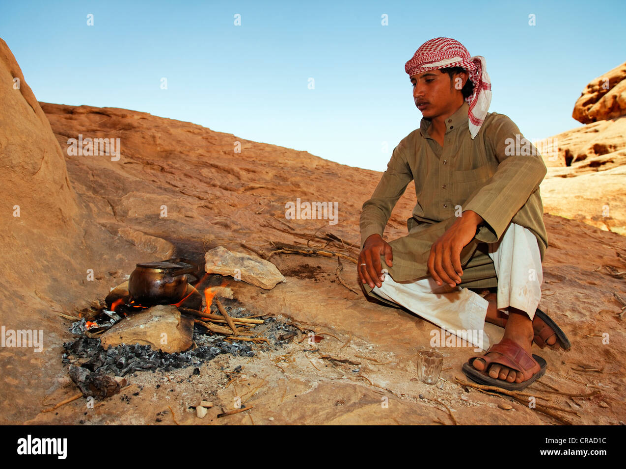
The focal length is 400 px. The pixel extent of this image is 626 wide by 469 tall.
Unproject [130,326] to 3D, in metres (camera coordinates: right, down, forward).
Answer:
(-1.04, 0.53, 2.28)

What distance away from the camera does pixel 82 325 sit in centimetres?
244

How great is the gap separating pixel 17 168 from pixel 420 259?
279cm

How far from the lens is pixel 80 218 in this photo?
3.40 meters

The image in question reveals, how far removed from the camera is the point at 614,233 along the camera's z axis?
713cm

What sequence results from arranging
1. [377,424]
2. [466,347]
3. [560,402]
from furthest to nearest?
[466,347] > [560,402] > [377,424]

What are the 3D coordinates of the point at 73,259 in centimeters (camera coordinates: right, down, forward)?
(-179, 19, 297)

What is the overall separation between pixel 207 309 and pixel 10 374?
49.1 inches

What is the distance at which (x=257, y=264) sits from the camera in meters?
3.27

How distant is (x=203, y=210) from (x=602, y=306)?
4.22 meters

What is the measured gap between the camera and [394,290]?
9.29 feet

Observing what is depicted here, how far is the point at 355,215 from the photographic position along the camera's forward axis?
20.5 feet

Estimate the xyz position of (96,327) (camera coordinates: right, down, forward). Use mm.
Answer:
(-1331, 576, 2457)

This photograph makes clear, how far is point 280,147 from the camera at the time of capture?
399 inches

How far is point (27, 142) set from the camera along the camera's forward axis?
9.17ft

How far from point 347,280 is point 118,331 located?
1.85m

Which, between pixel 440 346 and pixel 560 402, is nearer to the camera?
pixel 560 402

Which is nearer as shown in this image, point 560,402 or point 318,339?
point 560,402

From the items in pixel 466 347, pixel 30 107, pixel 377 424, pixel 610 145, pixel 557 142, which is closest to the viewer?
pixel 377 424

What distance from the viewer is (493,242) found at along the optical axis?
2322 millimetres

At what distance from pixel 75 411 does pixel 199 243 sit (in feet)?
7.05

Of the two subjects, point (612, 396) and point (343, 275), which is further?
point (343, 275)

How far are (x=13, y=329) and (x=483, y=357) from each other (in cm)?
252
